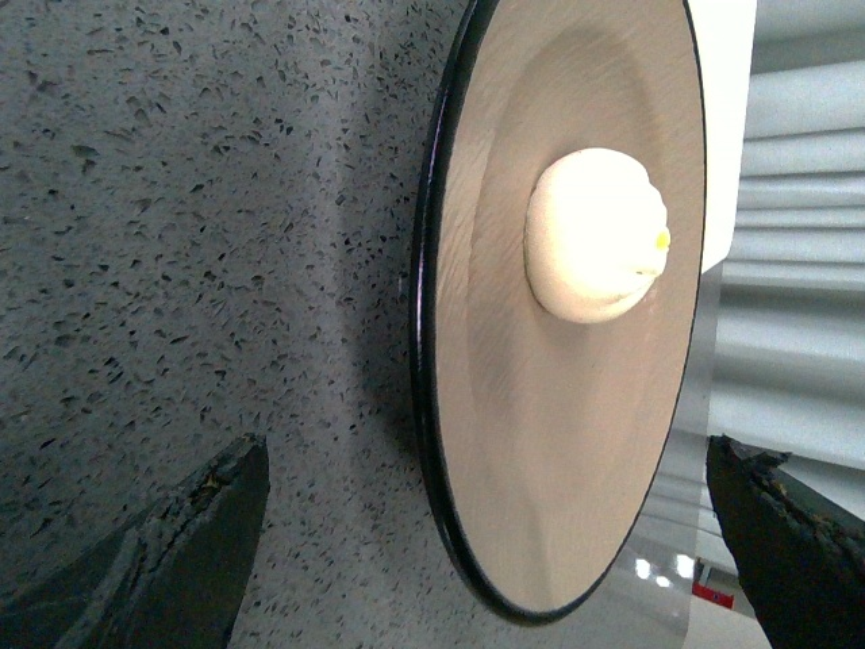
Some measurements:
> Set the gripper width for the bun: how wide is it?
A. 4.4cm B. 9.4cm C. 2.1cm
A.
